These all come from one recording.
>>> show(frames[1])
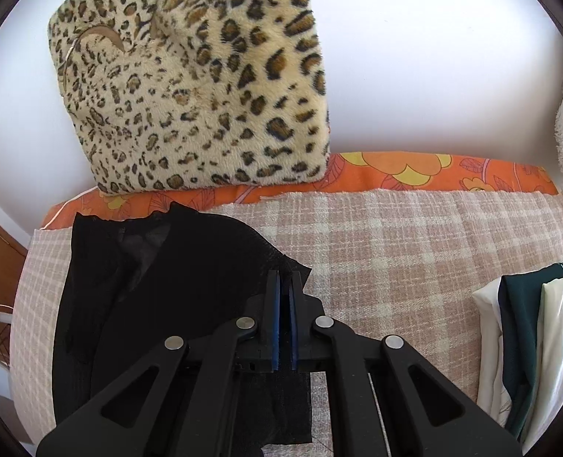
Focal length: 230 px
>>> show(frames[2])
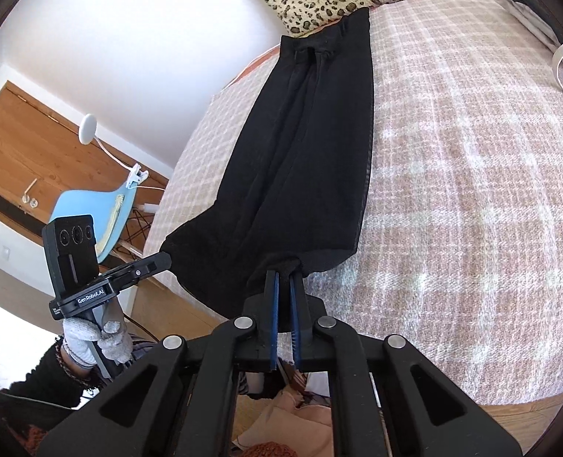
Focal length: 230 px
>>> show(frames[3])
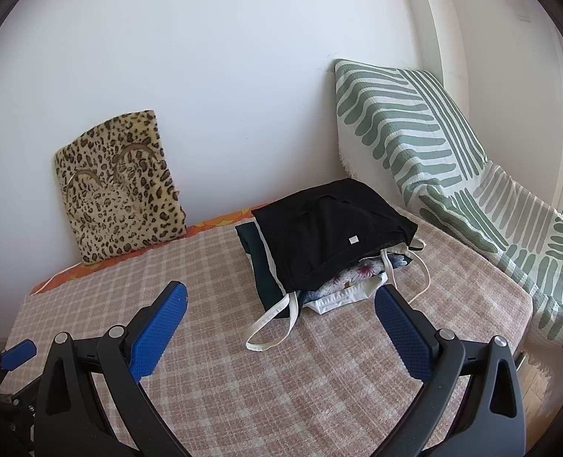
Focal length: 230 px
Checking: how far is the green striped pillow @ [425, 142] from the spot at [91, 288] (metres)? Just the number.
1.021
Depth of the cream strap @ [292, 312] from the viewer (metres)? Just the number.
0.267
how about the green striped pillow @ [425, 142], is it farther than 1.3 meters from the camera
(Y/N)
N
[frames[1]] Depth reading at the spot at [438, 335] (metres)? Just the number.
0.136
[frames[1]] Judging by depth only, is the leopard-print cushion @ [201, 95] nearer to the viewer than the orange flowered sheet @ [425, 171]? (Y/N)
Y
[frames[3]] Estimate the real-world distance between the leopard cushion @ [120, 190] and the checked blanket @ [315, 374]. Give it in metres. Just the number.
0.607
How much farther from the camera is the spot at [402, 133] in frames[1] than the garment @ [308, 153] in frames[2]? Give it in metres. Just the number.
0.109
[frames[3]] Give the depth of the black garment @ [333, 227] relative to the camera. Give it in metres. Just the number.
0.338
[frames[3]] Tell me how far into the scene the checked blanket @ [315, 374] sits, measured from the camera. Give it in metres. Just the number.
0.221
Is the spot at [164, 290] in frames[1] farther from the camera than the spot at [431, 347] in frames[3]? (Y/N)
Y
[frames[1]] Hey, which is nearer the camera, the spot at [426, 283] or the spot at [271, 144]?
spot at [426, 283]
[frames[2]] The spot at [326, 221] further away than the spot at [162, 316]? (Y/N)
N
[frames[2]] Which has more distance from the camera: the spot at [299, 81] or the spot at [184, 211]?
spot at [184, 211]
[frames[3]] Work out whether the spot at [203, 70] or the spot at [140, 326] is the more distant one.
spot at [203, 70]
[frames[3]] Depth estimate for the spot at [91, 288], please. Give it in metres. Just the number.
0.403
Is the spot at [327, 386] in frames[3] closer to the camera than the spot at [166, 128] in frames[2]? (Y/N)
Y
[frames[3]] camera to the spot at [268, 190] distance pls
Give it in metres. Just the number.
0.732
